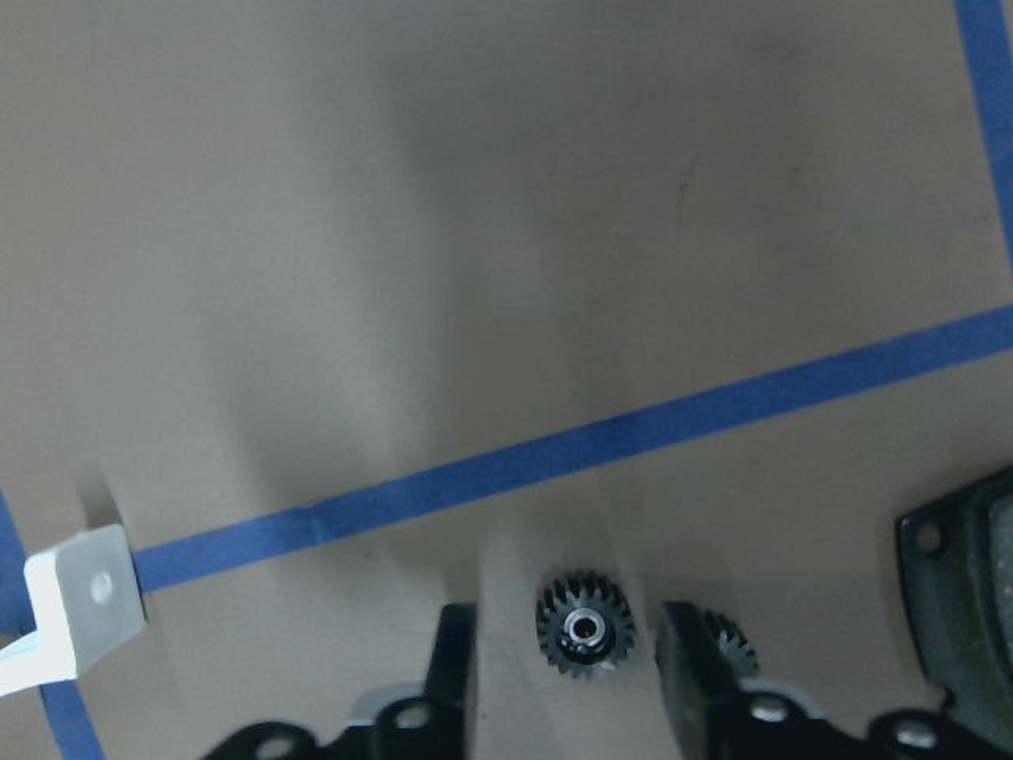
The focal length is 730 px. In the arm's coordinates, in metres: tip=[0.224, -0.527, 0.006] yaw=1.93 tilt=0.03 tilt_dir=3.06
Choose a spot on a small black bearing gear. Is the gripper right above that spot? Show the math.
Small black bearing gear: pixel (586, 629)
Where the gripper would land: (564, 630)
Error right in the picture ≈ 0.005 m
Error up in the picture ≈ 0.000 m
Picture right, in the arm's axes = (cos(yaw), sin(yaw)) = (cos(1.93), sin(1.93)) = (-0.352, 0.936)
Picture up, in the arm's axes = (-sin(yaw), cos(yaw)) = (-0.936, -0.352)
Move = error right × picture right + error up × picture up = 0.005 × (-0.352, 0.936) + 0.000 × (-0.936, -0.352) = (-0.002, 0.005) m
Goal = tip + move = (0.224, -0.527) + (-0.002, 0.005) = (0.222, -0.522) m
Length of the move = √((-0.002)² + 0.005²) = 0.005 m
Lined up (within 0.02 m)? 0.005 < 0.02, so yes
